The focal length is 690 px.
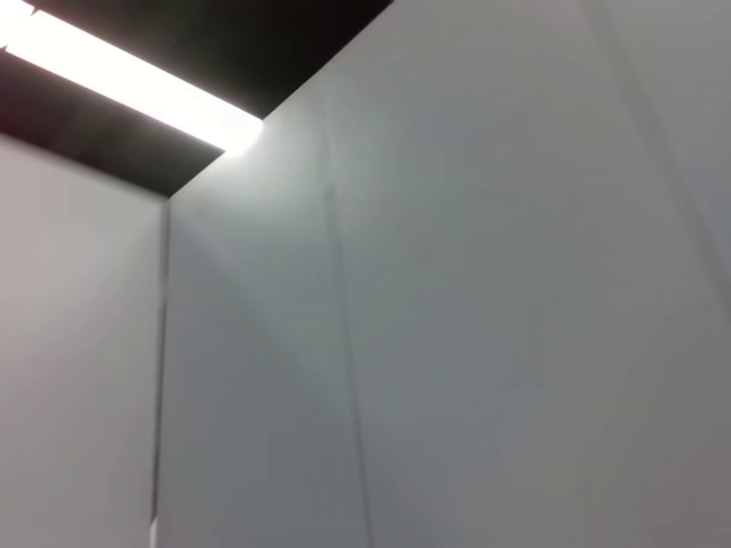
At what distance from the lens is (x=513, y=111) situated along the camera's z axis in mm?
648

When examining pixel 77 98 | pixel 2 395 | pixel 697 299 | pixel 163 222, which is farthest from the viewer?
pixel 77 98

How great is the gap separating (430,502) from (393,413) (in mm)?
93

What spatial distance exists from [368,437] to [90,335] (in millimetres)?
489

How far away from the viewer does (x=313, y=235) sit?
32.67 inches

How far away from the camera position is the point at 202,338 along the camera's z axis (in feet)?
3.125

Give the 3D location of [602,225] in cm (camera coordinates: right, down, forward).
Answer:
(18.7, -4.1, 56.8)

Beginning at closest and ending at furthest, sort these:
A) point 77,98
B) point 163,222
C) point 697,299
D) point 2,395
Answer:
point 697,299
point 2,395
point 163,222
point 77,98

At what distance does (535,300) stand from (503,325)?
38 millimetres

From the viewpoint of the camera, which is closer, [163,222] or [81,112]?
[163,222]

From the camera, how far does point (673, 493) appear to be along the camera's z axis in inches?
19.52

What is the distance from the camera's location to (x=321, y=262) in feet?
2.658

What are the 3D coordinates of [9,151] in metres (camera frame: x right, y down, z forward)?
(-0.522, -0.179, 1.002)

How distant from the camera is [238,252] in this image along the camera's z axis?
36.87 inches

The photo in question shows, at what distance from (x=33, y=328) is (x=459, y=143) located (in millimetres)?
621

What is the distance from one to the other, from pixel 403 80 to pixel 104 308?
0.557 meters

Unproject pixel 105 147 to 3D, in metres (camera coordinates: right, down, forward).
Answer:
(-0.970, -0.464, 2.527)

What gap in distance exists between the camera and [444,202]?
68.9 centimetres

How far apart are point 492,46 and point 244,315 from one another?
0.450m

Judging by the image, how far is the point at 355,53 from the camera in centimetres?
84.5

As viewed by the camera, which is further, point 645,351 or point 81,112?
point 81,112

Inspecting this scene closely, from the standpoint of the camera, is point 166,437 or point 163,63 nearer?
point 166,437

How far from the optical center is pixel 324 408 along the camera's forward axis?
75.8 centimetres
